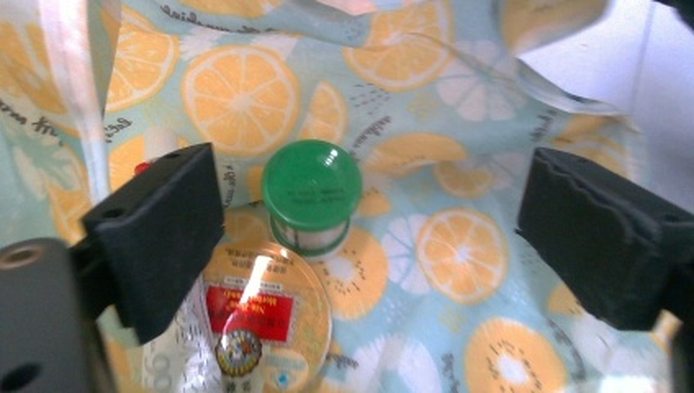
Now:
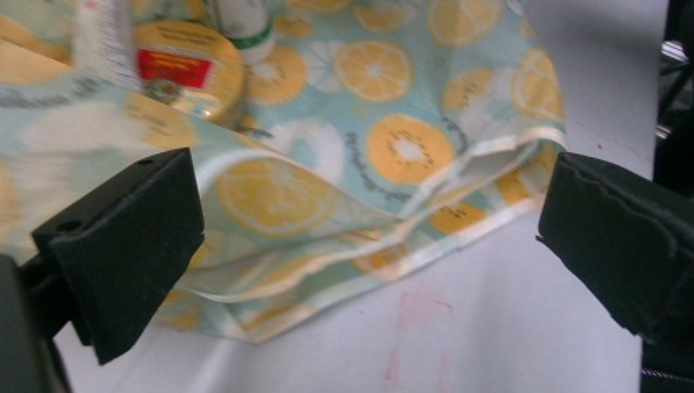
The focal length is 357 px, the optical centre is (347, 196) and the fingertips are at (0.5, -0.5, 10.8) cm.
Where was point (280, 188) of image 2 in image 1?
out of view
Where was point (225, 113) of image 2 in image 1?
[314, 381]
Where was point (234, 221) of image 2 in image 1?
out of view
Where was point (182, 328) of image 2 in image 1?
out of view
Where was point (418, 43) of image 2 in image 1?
[510, 218]
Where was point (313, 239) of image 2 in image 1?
out of view
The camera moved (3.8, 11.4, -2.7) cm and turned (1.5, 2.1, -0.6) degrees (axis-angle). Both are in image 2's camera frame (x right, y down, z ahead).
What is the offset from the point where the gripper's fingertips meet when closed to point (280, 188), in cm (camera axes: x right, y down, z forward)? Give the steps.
Match in image 1: out of view, so can't triangulate
Depth by eye ~ 14.2 cm
Right of the camera = (x - centre x) * depth / focal length = (280 - 347) * 14.2 / 357 = -2.7 cm
Down from the camera = (y - centre y) * depth / focal length = (188 - 196) * 14.2 / 357 = -0.3 cm
From the fingertips = (right, down, depth) - fingertips = (-2.7, -0.3, 14.2) - (0.5, -0.5, 10.8) = (-3.2, 0.2, 3.4) cm
Would closing now pinch that exact spot? no
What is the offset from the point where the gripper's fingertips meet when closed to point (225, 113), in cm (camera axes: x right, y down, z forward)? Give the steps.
Match in image 1: (314, 381)
Lens distortion: small
With the camera's turn undone = (314, 381) rotated by (-1.5, -2.1, 0.6) degrees = (298, 393)
Shift in y = 393 - 113 = 280 px
Pixels from centre = 393 - 196 = 197 px
Depth = (focal length * move down - pixels from centre * move ahead) / shift = (357 * 11.4 - 197 * (-2.7)) / 280 = (4069.8 - (-531.9)) / 280 = 4601.7 / 280 = 16.4 cm
Right of the camera = (x - centre x) * depth / focal length = (225 - 347) * 16.4 / 357 = -5.6 cm
Down from the camera = (y - centre y) * depth / focal length = (113 - 196) * 16.4 / 357 = -3.8 cm
From the fingertips = (right, down, depth) - fingertips = (-5.6, -3.8, 16.4) - (0.5, -0.5, 10.8) = (-6.1, -3.3, 5.6) cm
Would closing now pinch that exact spot? no
